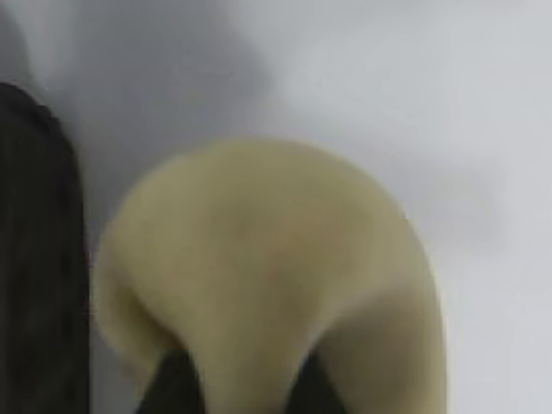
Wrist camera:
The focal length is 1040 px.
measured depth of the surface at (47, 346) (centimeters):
28
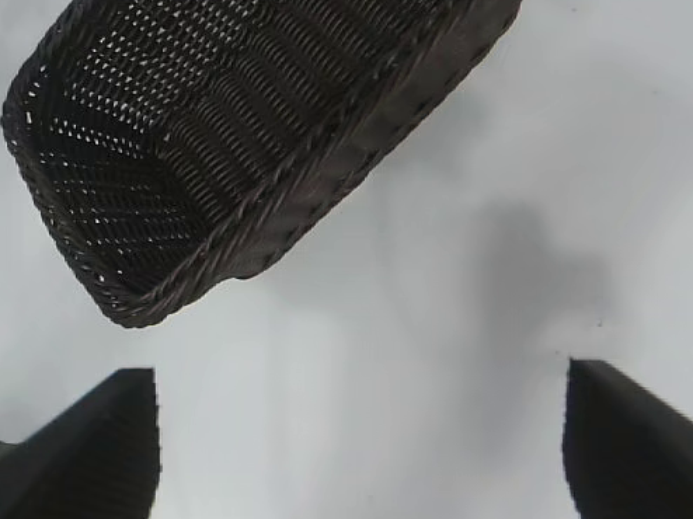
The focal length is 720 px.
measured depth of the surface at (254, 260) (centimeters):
39
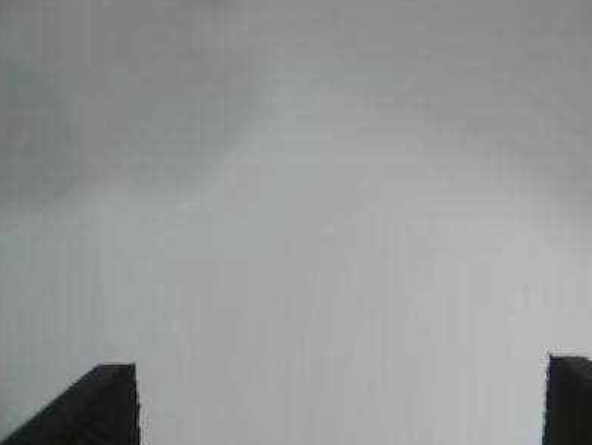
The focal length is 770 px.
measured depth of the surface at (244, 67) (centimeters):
28
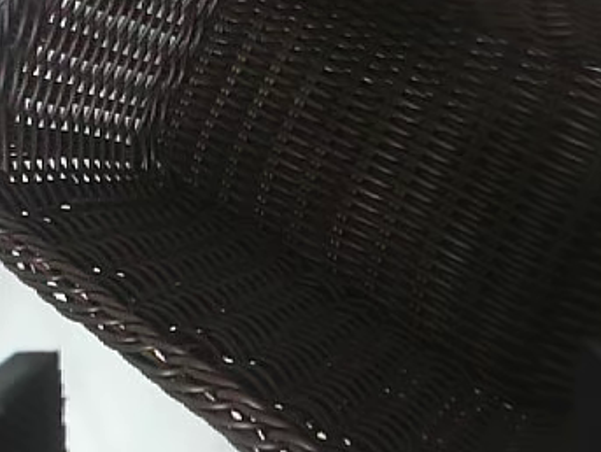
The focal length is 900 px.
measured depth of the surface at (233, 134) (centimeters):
40
